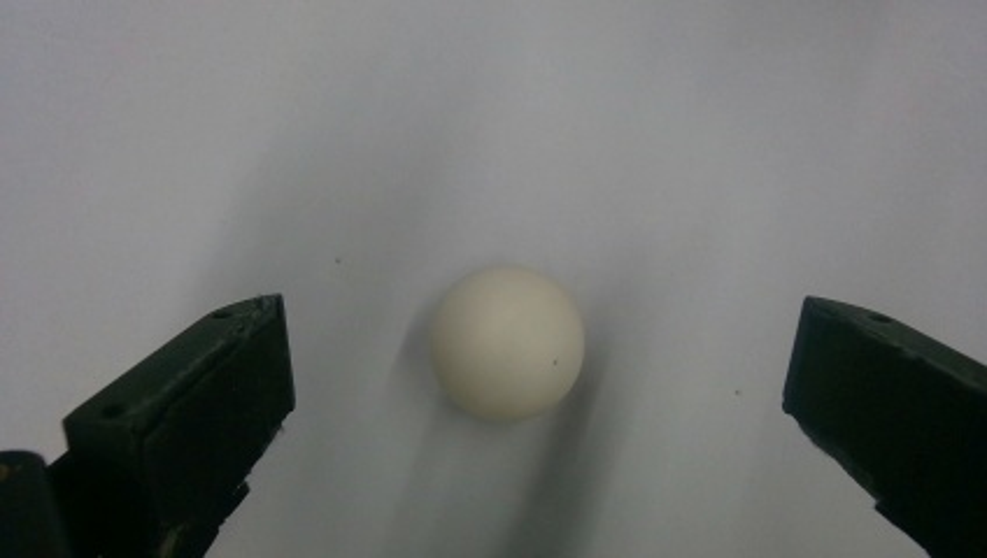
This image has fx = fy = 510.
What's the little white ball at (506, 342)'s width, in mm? 37 mm
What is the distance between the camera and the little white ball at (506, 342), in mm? 112 mm
